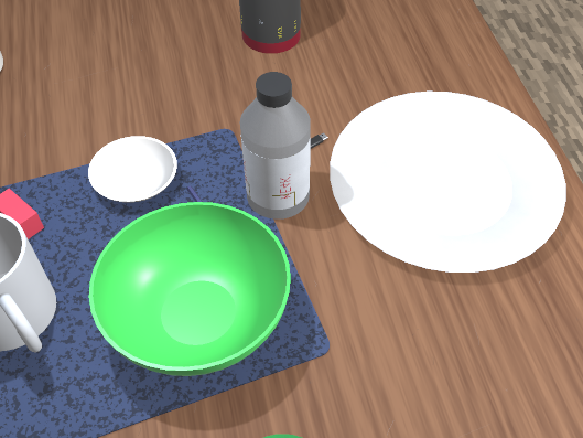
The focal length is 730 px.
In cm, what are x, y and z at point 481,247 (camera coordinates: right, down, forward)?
(17.8, 2.7, 67.9)

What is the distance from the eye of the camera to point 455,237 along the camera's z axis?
27.29 inches

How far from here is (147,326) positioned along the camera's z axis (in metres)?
0.638

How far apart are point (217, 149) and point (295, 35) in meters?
0.187

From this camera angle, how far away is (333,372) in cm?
61.7

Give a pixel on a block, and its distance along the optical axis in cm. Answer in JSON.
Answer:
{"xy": [18, 212], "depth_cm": 69.0}

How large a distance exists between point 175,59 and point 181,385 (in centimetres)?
40.6

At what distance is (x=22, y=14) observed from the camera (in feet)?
2.965

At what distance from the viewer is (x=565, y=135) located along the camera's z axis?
2016 mm

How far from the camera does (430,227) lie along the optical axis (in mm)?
702

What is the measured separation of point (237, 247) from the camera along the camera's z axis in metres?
0.666

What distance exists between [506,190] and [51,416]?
1.534ft

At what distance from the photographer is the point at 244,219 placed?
649 millimetres

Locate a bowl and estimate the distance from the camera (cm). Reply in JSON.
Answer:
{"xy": [190, 288], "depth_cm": 66.3}

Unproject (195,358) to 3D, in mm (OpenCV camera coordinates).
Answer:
(-80, 116, 618)
